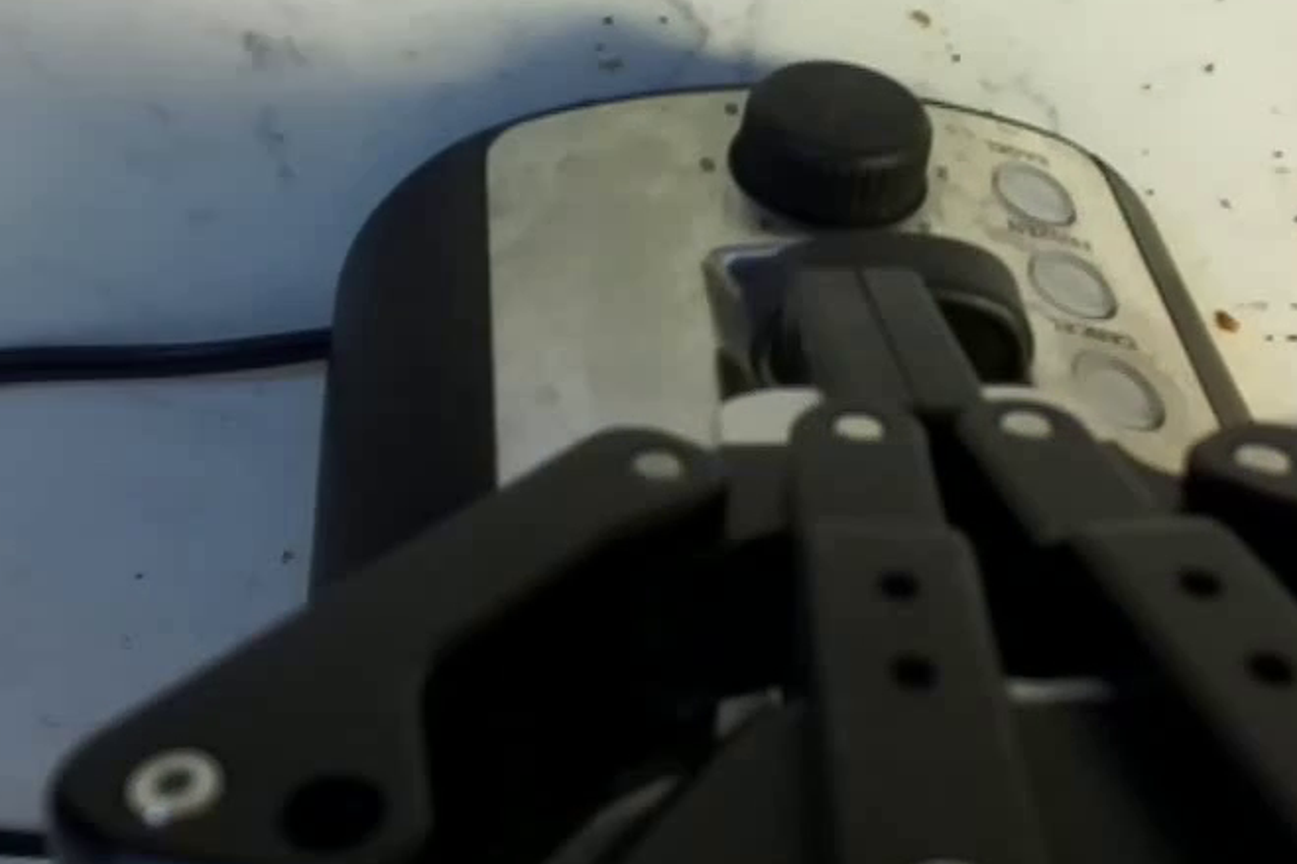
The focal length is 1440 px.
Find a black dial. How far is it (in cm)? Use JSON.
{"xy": [829, 148], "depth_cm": 19.3}
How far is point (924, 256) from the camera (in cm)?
18.5
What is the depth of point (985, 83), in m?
0.246
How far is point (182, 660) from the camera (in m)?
0.334
